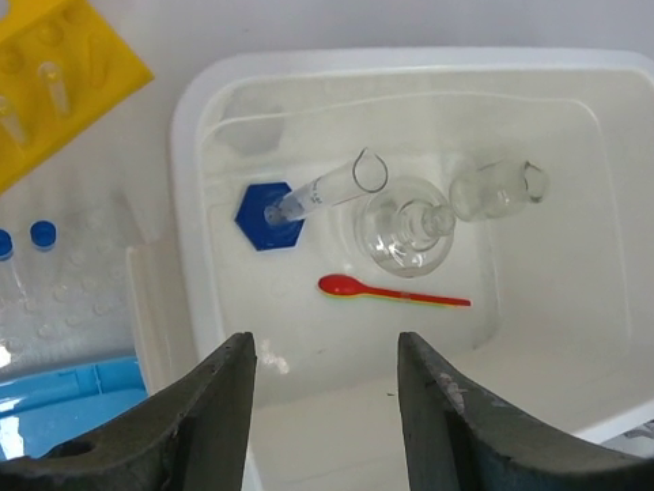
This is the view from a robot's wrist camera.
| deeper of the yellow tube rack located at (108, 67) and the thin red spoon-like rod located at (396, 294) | the thin red spoon-like rod |
